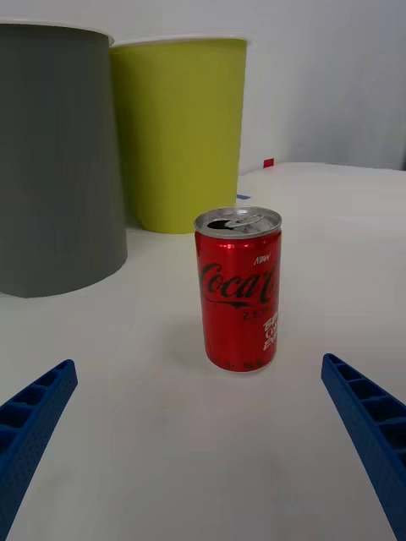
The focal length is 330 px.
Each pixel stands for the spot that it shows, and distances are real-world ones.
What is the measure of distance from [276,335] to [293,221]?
29.1 centimetres

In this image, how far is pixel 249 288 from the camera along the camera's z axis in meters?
0.19

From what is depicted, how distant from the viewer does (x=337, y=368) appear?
0.14 meters

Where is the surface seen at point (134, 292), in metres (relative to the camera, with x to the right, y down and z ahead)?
(-0.068, 0.020, 0.332)

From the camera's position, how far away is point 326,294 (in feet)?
0.99

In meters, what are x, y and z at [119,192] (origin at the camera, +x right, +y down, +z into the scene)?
(-0.091, -0.089, 0.369)

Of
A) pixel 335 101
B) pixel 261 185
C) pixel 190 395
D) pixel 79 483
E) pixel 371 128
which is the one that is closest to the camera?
pixel 79 483

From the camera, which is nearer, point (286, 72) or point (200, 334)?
point (200, 334)

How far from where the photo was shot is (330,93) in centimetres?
90.3

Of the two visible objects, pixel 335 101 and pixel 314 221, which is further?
pixel 335 101

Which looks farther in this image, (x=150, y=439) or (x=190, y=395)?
(x=190, y=395)

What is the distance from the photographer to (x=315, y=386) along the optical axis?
0.21 metres

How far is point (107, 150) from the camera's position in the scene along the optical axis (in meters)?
0.33

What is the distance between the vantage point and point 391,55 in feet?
3.53

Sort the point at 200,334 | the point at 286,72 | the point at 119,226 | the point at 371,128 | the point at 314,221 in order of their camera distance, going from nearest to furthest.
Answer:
the point at 200,334 < the point at 119,226 < the point at 314,221 < the point at 286,72 < the point at 371,128

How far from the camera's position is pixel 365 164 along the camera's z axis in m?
1.20

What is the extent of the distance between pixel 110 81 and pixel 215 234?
0.778ft

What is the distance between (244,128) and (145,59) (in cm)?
40.2

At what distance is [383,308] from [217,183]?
0.854ft

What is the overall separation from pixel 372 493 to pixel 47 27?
1.150 feet

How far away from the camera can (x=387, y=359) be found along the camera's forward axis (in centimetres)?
22.5

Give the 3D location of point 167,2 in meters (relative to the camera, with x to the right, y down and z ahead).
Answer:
(-0.053, -0.421, 0.513)

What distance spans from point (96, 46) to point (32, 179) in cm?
12.5
